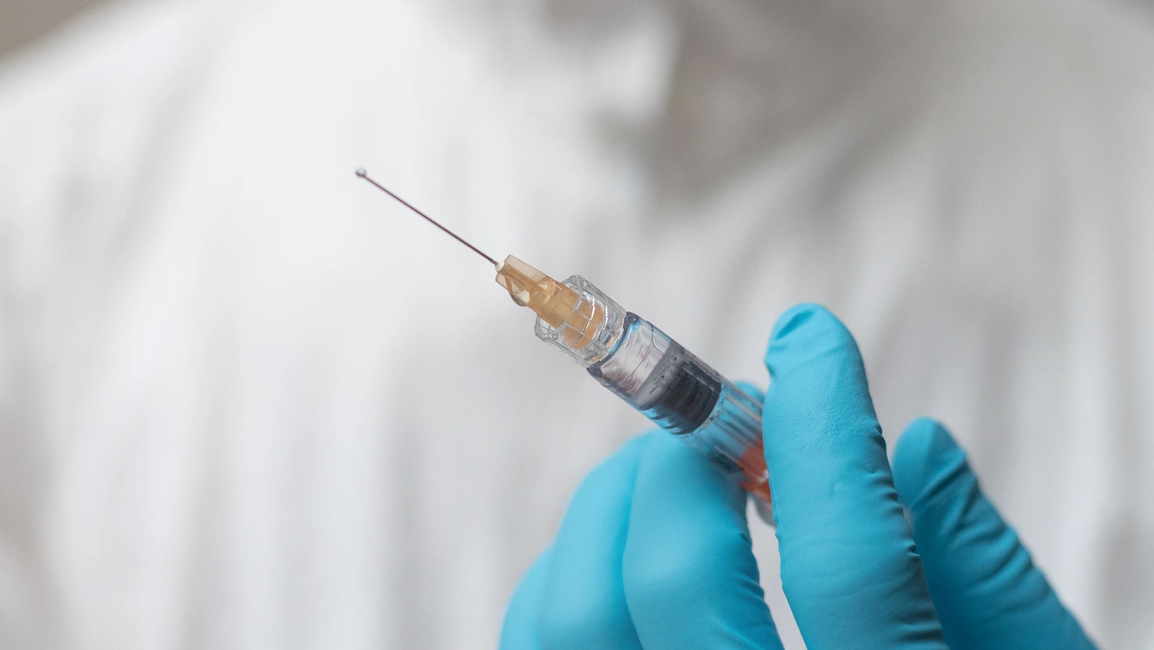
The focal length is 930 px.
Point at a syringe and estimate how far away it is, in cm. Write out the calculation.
Position in the image: (641, 367)
Edges: (357, 170), (769, 475)
Apparent size = √((769 − 357)² + (475 − 170)²) = 513 px
Real size ≈ 8.3 cm
Depth = focal length × real size / apparent size = 930 × 8.3 / 513 = 15.0 cm
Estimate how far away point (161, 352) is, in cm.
22.2
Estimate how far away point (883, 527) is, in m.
0.145
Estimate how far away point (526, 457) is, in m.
0.217
